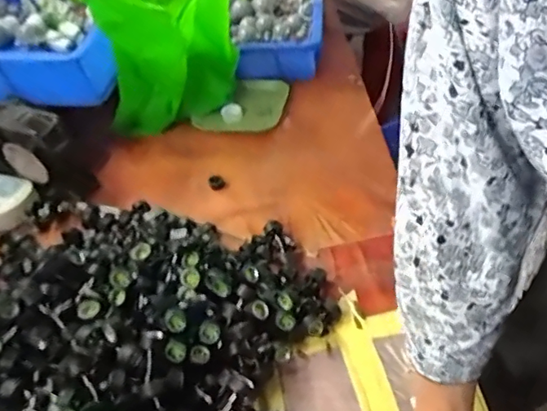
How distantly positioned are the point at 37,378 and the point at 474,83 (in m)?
0.46

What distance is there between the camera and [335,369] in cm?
53.1

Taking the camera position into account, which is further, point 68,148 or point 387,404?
point 68,148

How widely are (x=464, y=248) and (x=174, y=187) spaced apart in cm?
52.4

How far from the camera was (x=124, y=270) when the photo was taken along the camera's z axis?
0.60 m

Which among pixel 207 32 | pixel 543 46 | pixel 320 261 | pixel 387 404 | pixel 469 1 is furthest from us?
pixel 207 32

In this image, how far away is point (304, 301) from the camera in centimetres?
56.9

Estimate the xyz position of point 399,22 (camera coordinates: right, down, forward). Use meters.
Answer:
(0.351, -0.496, 1.451)

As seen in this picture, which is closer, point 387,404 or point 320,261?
point 387,404

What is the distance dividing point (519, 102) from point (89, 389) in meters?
0.44

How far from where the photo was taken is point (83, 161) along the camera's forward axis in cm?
85.1

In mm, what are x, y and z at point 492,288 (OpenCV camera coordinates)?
(151, 57, 337)

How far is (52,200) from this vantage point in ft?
2.65

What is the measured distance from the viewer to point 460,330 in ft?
1.16

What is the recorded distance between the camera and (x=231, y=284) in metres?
0.57

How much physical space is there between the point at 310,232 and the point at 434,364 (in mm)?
343

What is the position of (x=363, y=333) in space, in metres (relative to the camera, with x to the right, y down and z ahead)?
(0.100, 0.140, 0.558)

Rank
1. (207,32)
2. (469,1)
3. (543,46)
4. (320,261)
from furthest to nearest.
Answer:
(207,32)
(320,261)
(469,1)
(543,46)

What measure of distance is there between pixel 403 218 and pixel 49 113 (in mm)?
566

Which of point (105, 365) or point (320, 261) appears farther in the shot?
point (320, 261)

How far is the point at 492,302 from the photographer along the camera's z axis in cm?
34.1

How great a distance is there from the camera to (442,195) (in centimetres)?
32.9

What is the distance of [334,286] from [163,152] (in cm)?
37.7
